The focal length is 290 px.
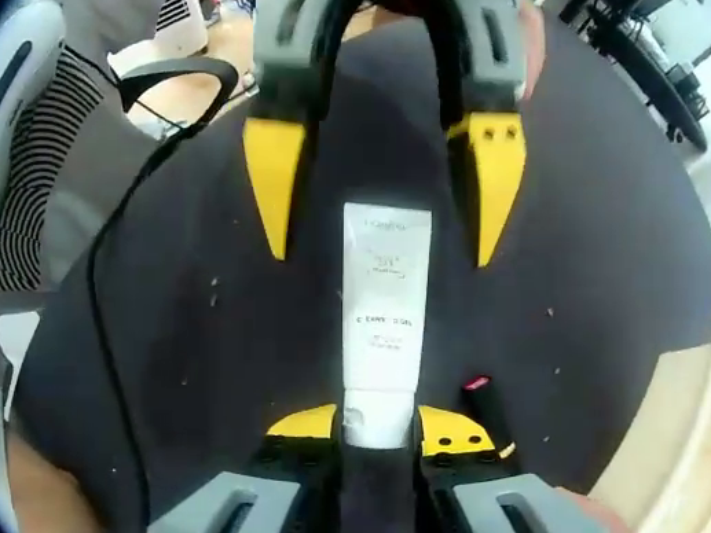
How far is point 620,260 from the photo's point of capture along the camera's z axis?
0.163 meters

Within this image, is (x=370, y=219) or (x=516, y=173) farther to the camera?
(x=370, y=219)

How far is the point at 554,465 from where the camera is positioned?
12.6cm

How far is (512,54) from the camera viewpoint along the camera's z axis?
7.4cm

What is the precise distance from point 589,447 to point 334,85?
1.042 ft

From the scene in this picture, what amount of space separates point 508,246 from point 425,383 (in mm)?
92

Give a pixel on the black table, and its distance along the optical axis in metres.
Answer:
(165, 357), 0.125 metres

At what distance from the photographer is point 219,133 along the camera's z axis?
6.07 inches

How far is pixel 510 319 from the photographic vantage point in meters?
0.144

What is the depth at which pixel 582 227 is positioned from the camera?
0.164 metres

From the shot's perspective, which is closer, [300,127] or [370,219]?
[300,127]

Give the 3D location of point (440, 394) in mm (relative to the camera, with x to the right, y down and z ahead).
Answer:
(42, 65, 133)

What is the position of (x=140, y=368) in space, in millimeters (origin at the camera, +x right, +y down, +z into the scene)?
(-120, 54, 121)

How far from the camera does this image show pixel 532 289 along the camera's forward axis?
0.150 m

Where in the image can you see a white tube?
(385, 318)

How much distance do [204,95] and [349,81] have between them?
1.255m

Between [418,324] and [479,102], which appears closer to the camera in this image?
[479,102]

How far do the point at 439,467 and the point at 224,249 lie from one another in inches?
5.26

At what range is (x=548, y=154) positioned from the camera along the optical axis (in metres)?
0.175
